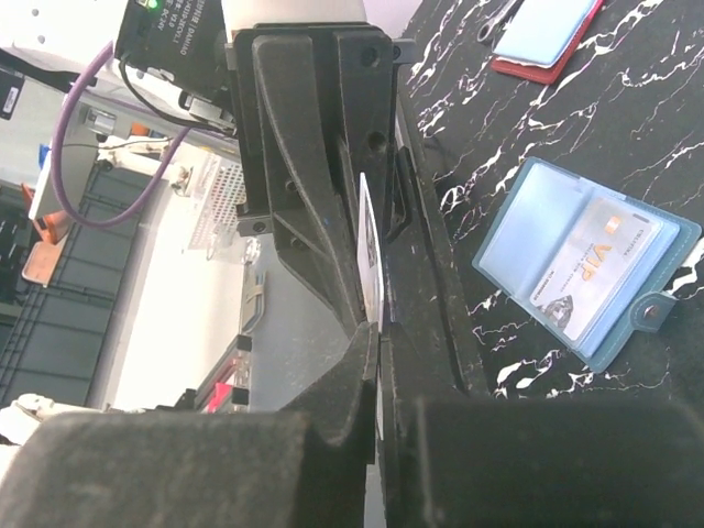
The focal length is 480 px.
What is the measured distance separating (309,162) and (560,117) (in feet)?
0.913

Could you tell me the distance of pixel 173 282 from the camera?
8.676ft

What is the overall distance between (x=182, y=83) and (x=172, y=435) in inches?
9.94

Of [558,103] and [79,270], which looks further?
[79,270]

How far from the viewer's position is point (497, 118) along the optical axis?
0.451 meters

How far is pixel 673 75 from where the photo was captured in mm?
297

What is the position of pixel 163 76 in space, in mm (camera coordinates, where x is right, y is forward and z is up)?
(-95, 249, 95)

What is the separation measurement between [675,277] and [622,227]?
45mm

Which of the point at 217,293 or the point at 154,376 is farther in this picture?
the point at 217,293

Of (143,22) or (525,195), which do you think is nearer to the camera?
(143,22)

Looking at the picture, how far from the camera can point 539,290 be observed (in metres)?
0.334

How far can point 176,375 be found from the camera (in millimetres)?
2345

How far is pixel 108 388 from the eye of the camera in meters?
2.179

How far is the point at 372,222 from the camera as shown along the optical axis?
162mm

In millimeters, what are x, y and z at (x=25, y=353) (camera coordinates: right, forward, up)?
(-1366, 2094, -378)

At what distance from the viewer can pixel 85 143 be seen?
1050 millimetres

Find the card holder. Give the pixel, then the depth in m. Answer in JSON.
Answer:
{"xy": [536, 226], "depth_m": 0.354}

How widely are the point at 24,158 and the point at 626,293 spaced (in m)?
3.442
